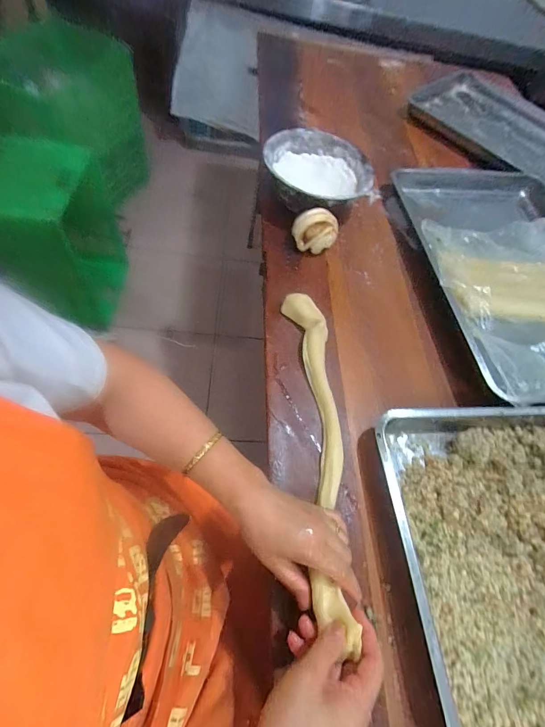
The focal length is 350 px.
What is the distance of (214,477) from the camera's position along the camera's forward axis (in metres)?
0.365

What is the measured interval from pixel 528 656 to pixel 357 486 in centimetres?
25.4

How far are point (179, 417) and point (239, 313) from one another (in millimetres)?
1131

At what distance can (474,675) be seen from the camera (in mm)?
362

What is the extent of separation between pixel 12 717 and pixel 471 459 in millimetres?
526

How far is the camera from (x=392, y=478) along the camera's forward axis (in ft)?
1.450

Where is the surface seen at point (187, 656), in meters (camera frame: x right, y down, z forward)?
(-0.095, 0.325, 0.383)

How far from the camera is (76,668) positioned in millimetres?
179

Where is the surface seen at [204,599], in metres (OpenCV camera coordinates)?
(-0.081, 0.281, 0.411)

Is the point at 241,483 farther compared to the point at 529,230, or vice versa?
the point at 529,230

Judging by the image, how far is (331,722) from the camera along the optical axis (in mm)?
262

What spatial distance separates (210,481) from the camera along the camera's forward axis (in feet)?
1.202

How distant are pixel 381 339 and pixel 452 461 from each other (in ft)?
0.739

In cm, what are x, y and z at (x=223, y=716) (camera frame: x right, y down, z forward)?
(-5.7, 40.7, 39.8)

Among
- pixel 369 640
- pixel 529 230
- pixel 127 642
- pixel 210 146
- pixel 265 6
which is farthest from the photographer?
pixel 210 146

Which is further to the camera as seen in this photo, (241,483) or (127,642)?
(241,483)

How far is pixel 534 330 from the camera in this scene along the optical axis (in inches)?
25.05

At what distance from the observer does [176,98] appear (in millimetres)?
1919

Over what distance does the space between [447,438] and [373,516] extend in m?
0.169

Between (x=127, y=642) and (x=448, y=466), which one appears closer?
(x=127, y=642)

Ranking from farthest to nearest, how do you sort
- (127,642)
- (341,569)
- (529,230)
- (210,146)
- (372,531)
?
(210,146)
(529,230)
(372,531)
(341,569)
(127,642)

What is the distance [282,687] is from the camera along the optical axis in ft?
0.901

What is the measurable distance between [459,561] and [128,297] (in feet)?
4.465
